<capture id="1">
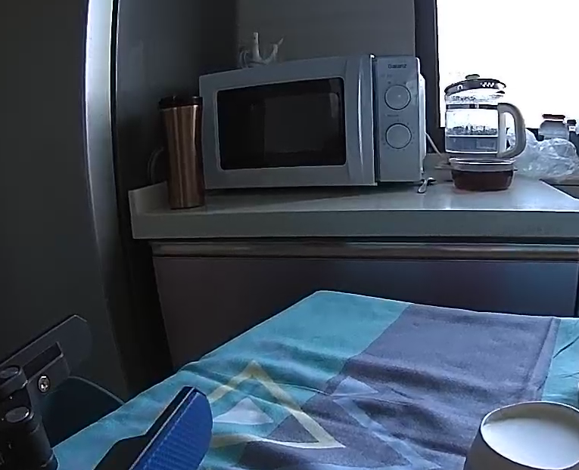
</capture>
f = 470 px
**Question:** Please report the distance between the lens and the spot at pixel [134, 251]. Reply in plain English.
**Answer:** Its depth is about 83.4 cm.

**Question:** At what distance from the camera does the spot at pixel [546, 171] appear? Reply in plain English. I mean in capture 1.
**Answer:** Close to 97.2 cm.

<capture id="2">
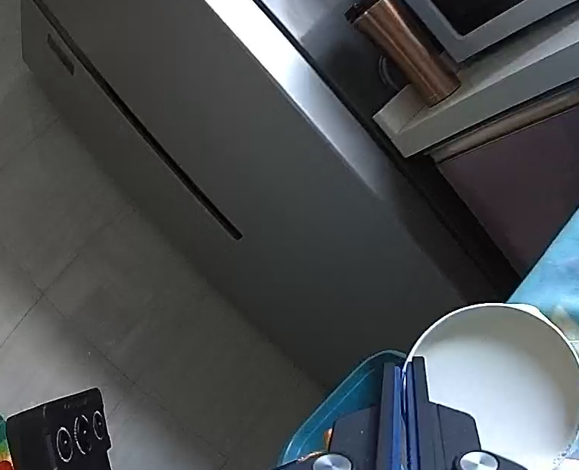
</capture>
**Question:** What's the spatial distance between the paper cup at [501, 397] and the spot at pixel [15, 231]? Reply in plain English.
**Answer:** Roughly 147.7 cm.

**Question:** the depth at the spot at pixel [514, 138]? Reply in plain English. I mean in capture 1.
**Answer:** Maybe 95.9 cm.

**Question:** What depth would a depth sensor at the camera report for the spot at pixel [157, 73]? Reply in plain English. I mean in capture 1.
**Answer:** Roughly 89.1 cm.

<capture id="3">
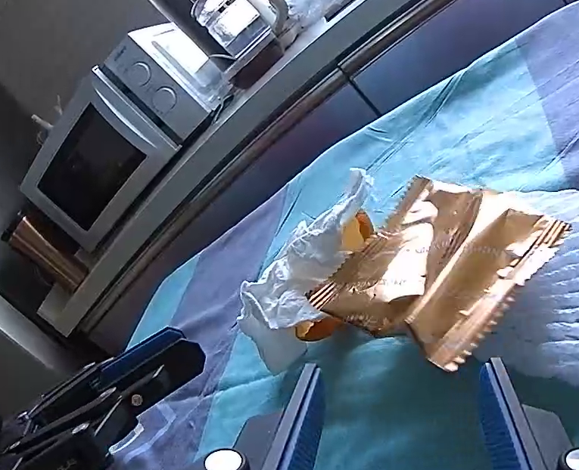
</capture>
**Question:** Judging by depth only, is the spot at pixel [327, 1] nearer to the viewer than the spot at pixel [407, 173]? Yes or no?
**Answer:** No.

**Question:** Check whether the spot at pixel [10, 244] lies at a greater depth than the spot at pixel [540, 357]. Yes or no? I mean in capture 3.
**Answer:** Yes.

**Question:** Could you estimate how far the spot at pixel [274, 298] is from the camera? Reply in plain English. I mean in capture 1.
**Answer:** It's about 76.1 cm away.

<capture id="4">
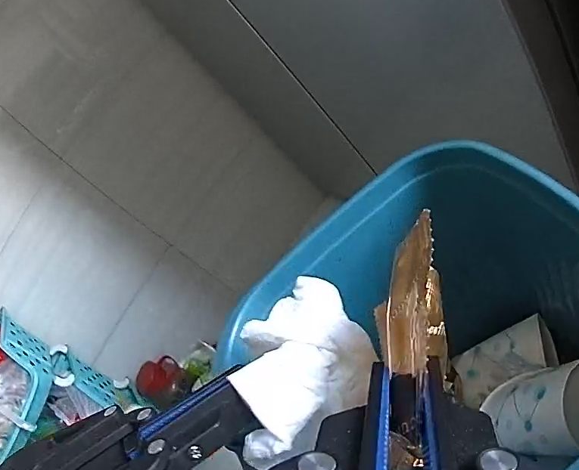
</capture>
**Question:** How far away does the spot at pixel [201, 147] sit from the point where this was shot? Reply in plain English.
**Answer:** I'd say 121.8 cm.

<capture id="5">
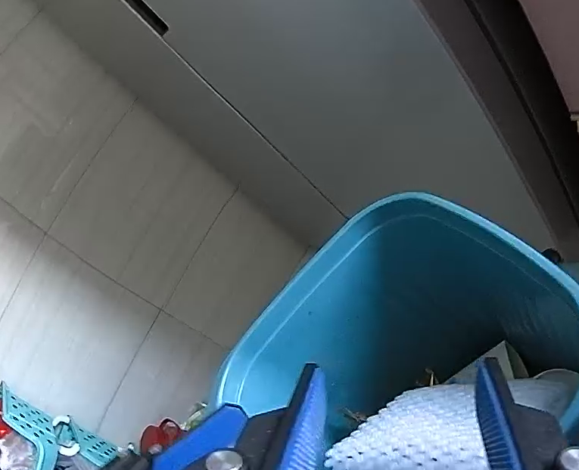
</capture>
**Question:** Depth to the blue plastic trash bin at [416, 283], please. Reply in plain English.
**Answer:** The depth is 32.3 cm.

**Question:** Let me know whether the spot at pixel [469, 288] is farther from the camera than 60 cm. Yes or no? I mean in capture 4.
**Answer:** No.

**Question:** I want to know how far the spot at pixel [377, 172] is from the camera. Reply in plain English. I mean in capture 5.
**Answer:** That's 78.3 cm.

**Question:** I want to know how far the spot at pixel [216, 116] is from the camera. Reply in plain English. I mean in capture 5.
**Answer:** Its depth is about 96.0 cm.

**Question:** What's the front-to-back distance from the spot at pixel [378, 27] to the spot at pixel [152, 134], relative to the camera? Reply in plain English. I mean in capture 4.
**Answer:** Looks like 57.8 cm.

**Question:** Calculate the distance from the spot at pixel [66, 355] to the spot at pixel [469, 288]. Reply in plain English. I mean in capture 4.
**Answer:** Roughly 106.5 cm in a straight line.

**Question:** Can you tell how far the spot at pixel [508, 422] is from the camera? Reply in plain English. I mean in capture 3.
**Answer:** Roughly 8.3 cm from the viewpoint.

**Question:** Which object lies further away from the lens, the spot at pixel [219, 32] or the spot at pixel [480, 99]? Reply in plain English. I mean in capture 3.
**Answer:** The spot at pixel [219, 32] is further away.

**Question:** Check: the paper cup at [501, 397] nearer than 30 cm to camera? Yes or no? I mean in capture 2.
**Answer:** Yes.

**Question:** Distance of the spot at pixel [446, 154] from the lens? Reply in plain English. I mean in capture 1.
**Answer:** I'd estimate 108.3 cm.

